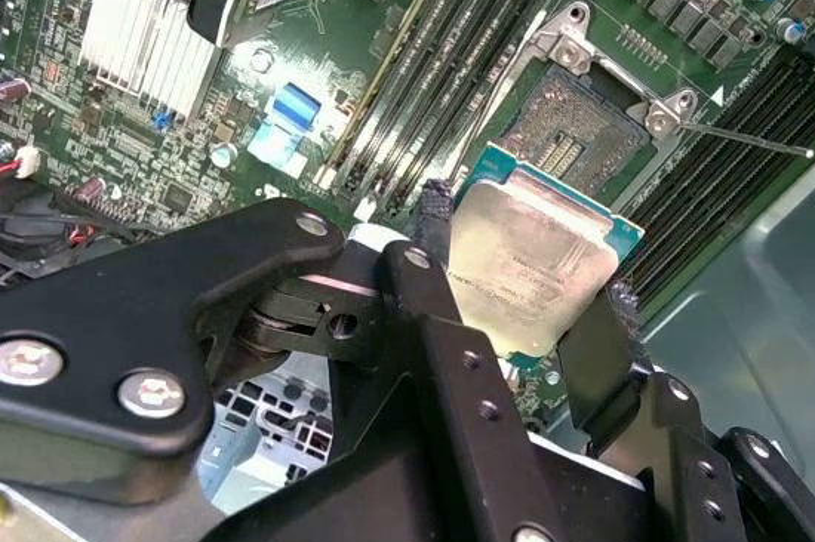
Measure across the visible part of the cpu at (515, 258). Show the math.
Actual span ≈ 4.2 cm
Edges: (450, 219), (590, 303)
Apparent span = √((590 - 450)² + (303 - 219)²) = 163 px
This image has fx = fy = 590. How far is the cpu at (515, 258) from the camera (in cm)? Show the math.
Distance = focal length × actual span / apparent span = 590 × 4.2 / 163 = 15.2 cm
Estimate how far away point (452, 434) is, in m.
0.07
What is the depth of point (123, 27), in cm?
22.0
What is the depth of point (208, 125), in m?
0.25
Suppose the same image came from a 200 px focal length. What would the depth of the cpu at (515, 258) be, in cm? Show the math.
Distance = focal length × actual span / apparent span = 200 × 4.2 / 163 = 5.2 cm
